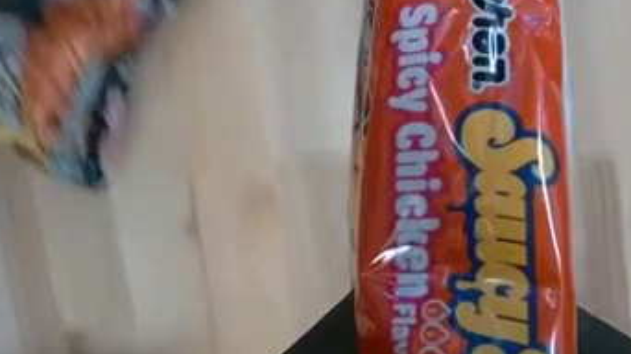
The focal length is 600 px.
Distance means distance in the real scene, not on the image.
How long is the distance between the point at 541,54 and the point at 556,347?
0.037m

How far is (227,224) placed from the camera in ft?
1.068

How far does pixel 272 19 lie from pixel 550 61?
9.84 inches

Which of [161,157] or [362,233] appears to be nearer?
[362,233]

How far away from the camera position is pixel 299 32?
0.309m

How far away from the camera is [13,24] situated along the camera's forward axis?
0.962ft

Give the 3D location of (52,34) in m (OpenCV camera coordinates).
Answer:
(-0.115, -0.063, 0.294)

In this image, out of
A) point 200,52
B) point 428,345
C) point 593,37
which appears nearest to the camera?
point 428,345

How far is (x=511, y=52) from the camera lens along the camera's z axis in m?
0.075

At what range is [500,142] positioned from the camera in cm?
7.1

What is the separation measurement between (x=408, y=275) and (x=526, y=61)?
31 millimetres

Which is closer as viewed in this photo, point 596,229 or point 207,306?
point 596,229

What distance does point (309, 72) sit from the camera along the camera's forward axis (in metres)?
0.309

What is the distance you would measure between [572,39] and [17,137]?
0.271m

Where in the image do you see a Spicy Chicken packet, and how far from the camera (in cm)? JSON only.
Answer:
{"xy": [464, 240], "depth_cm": 6.8}

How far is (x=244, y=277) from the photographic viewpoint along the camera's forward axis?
32.6 centimetres

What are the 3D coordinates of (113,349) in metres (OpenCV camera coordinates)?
(-0.110, 0.096, 0.347)

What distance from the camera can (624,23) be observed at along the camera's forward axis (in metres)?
0.271
